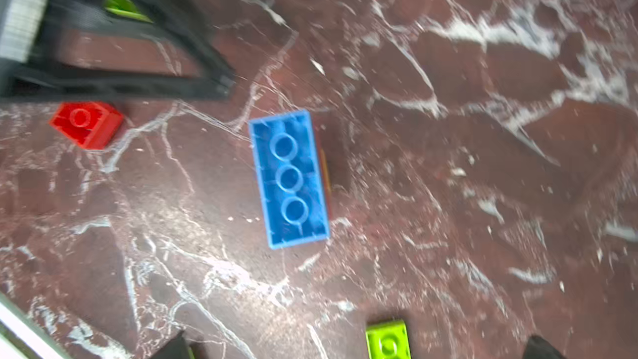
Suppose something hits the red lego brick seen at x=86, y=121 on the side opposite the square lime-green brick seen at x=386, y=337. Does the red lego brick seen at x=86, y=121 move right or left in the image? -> right
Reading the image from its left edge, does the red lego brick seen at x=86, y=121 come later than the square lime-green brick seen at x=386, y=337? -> no
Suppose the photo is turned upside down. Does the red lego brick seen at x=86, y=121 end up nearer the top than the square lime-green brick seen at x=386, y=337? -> no
